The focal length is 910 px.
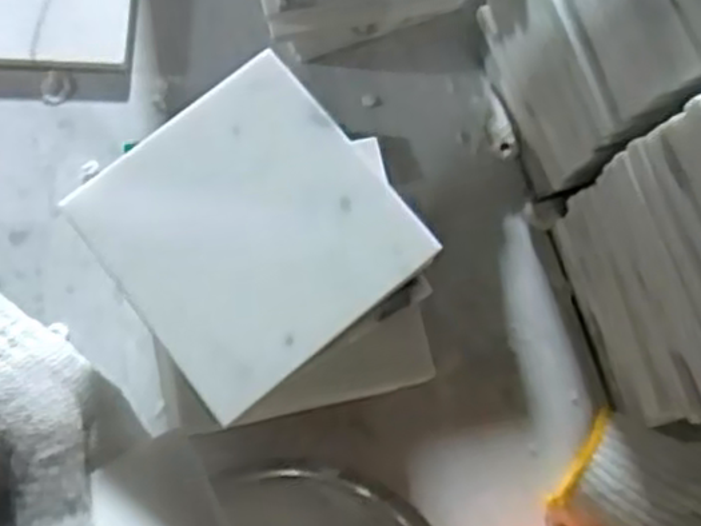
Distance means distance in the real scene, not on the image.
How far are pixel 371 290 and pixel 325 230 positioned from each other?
0.03 m

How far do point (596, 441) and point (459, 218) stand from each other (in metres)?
0.12

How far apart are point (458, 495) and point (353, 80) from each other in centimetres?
21.4

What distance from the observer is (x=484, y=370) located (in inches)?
17.99

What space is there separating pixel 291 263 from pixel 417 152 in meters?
0.17

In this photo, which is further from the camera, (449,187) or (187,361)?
(449,187)

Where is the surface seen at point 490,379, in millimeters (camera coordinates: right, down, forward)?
(66, 55, 457)

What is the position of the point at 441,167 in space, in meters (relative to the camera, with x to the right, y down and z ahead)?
(0.046, -0.051, 0.480)

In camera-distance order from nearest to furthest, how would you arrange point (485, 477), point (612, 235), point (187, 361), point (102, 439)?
point (187, 361), point (102, 439), point (612, 235), point (485, 477)

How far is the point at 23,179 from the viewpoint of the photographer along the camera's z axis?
0.46 metres

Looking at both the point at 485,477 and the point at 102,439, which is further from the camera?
the point at 485,477

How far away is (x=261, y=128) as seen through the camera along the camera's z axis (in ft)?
1.11

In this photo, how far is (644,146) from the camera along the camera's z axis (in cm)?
33.5

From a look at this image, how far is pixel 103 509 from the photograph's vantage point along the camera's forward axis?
1.147 feet

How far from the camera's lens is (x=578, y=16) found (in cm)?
36.1

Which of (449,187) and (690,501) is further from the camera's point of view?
(449,187)

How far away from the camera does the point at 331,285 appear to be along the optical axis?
0.33 m

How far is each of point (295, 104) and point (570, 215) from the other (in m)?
0.16

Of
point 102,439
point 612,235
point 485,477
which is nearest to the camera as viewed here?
point 102,439

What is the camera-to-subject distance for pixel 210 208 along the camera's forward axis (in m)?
0.33

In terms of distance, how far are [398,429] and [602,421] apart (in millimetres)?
93

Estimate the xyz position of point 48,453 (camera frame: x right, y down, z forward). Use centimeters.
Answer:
(-10.9, 6.8, 32.9)

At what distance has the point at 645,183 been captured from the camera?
13.66 inches
